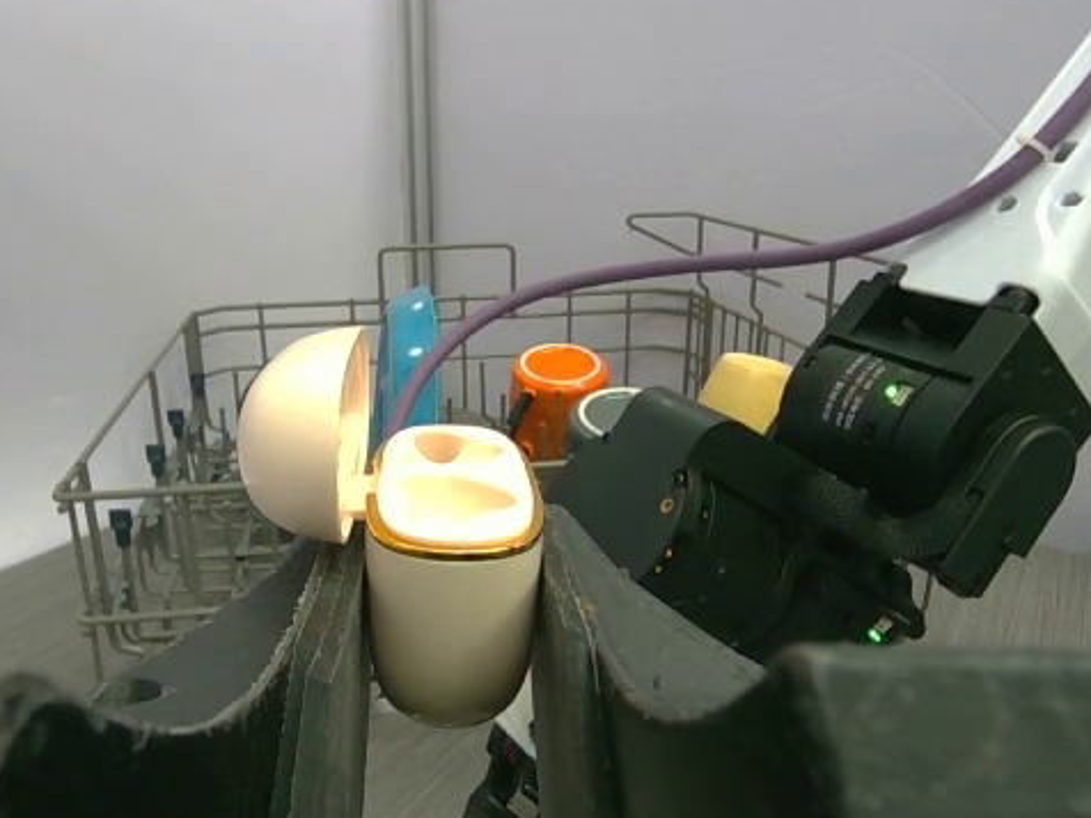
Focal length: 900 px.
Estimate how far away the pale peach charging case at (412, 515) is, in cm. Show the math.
Physical span ~ 5.0 cm
Edges: (295, 342), (523, 677)
Span in pixels = sqrt((523 - 295)**2 + (677 - 342)**2) = 405 px
Depth = focal length * physical span / span in pixels = 900 * 5.0 / 405 = 11.1 cm
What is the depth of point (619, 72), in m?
0.851
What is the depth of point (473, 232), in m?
1.005
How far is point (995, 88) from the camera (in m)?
0.671
